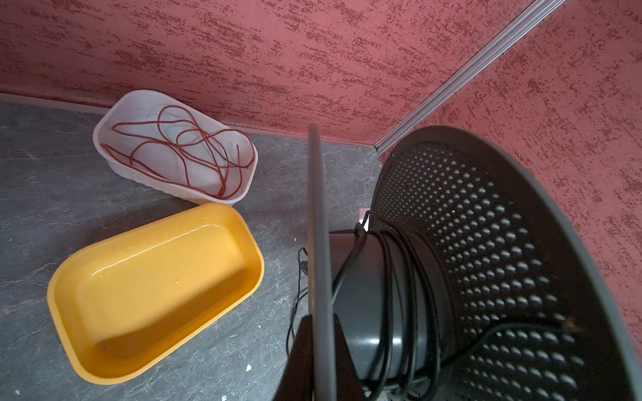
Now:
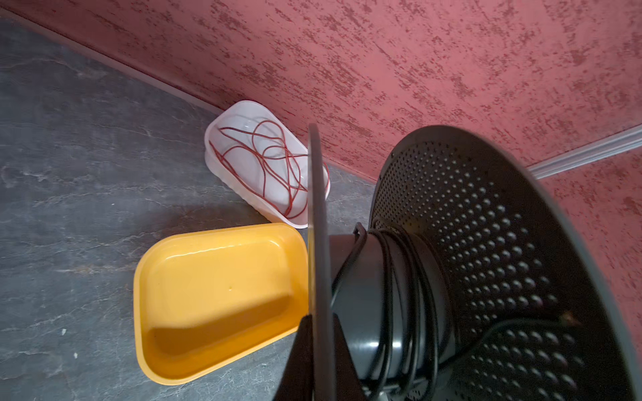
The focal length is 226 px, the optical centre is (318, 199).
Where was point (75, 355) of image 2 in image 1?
[17, 392]
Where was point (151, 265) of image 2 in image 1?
[75, 284]
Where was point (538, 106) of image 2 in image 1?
[430, 13]
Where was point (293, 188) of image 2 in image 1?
[223, 168]
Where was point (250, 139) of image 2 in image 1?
[158, 131]
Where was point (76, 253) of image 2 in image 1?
out of view
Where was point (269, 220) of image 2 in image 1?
[202, 205]
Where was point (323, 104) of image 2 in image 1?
[222, 72]
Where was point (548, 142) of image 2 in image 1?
[456, 48]
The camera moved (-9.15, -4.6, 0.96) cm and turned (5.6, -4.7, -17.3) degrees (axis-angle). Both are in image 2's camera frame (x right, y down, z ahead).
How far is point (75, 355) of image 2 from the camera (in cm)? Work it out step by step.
Same point in image 1: (17, 392)
Lens distortion: small, but non-square pixels can throw off triangulation
Depth ≈ 26.1 cm
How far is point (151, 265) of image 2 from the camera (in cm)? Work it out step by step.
Same point in image 1: (75, 284)
Lens distortion: small
Corrected for the turn = (75, 284) rotated by (-5.6, 4.7, 17.3) degrees = (90, 231)
Shift in x = 90 - 151 = -61 px
Pixels from centre = 90 - 318 = -228 px
Depth = (focal length · move right - pixels from centre · move ahead) / shift = (226 · (-9.15) - (-228) · 0.96) / (-61) = (-2067.9 - (-218.88)) / (-61) = -1849.02 / (-61) = 30.3 cm
